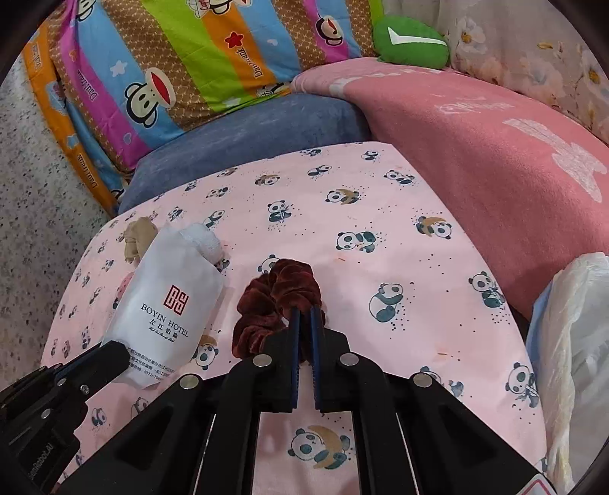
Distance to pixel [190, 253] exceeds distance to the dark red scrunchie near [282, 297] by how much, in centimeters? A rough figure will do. 2
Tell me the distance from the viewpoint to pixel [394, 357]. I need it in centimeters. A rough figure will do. 13
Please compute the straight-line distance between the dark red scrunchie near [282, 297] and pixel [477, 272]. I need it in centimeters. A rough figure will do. 15
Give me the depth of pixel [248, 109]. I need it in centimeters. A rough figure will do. 74
